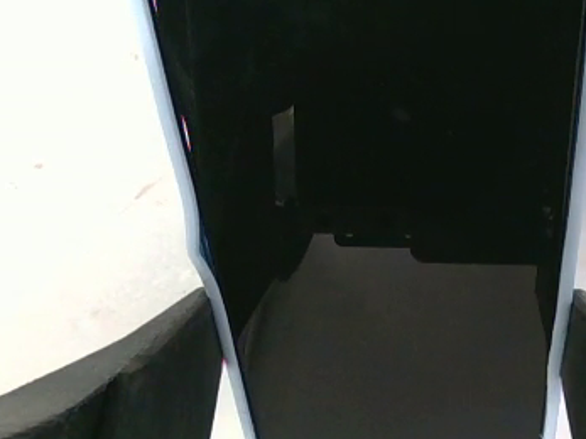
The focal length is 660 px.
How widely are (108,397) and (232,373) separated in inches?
2.41

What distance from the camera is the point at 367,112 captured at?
115mm

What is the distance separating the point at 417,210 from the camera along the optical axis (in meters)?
0.123

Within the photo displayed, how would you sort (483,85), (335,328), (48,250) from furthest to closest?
1. (48,250)
2. (335,328)
3. (483,85)

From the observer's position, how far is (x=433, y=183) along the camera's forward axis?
119mm

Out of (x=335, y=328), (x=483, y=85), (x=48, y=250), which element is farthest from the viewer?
(x=48, y=250)

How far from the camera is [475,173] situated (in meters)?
0.117

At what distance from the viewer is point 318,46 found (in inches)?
4.35

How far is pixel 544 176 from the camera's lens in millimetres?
114

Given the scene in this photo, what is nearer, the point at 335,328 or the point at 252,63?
the point at 252,63

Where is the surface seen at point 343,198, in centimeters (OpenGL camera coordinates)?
(1.0, 0.4, -12.4)

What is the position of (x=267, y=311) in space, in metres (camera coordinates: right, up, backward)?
(-0.005, -0.019, -0.141)

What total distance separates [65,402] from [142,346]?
0.023 metres

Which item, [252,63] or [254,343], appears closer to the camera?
[252,63]

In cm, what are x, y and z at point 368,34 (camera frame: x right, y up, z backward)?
(1.3, 3.0, -10.8)

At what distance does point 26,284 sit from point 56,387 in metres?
0.123

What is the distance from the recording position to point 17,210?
0.201m

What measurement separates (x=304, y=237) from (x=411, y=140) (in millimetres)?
29

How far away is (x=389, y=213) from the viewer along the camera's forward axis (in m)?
0.124

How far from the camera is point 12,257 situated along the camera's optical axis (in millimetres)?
207

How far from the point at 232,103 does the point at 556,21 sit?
0.056m

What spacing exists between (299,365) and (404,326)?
0.085 ft
